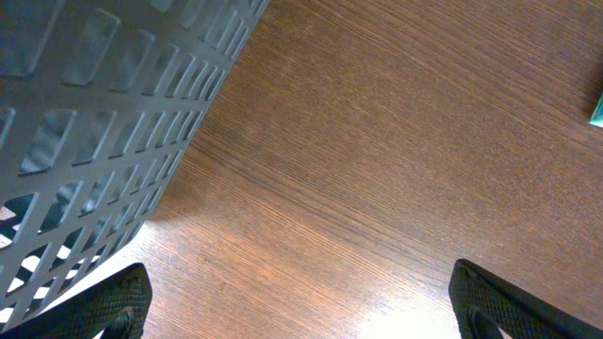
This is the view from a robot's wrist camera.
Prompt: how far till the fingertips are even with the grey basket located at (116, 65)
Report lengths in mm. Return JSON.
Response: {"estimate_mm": 51}

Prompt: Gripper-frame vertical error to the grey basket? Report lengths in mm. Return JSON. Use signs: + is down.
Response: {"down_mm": -57}

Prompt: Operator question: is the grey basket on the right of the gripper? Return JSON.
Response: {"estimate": false}

